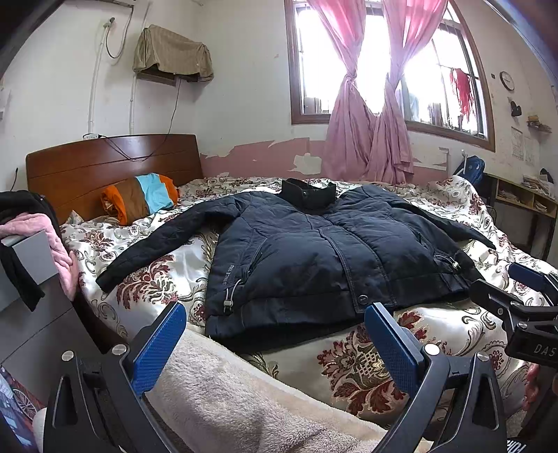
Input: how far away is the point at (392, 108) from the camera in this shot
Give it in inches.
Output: 45.0
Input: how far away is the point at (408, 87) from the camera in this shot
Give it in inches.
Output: 42.1
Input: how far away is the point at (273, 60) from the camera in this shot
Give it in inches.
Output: 50.5
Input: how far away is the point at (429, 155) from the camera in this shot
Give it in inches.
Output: 47.1
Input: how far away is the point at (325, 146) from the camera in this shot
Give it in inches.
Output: 56.4
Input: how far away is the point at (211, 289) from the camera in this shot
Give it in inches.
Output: 12.5
